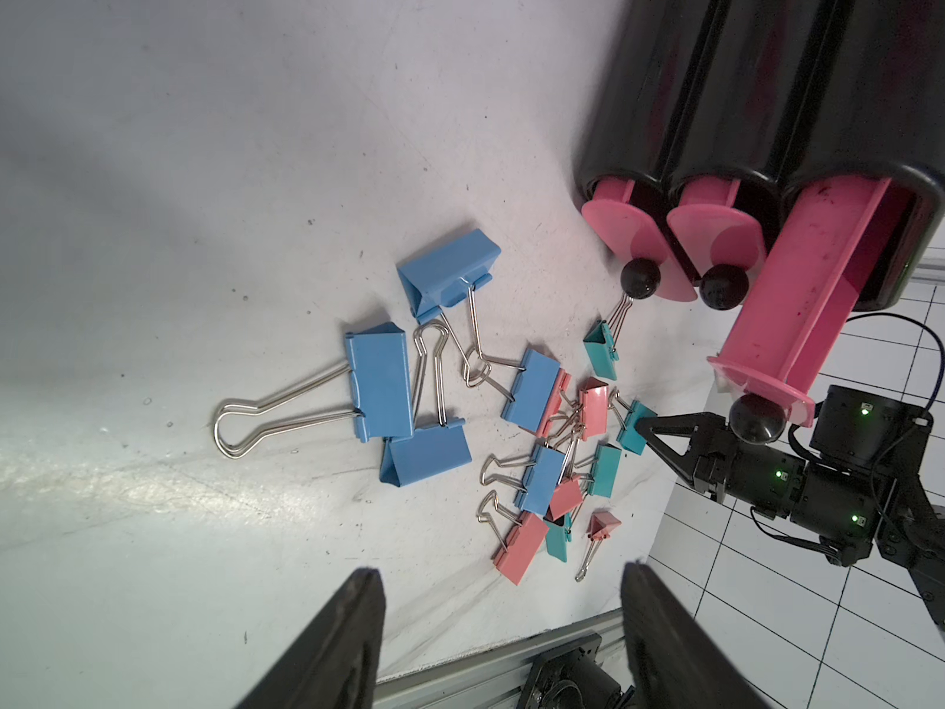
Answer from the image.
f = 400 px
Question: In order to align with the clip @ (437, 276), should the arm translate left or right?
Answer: Left, I think.

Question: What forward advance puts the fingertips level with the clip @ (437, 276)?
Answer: It's 0.127 meters.

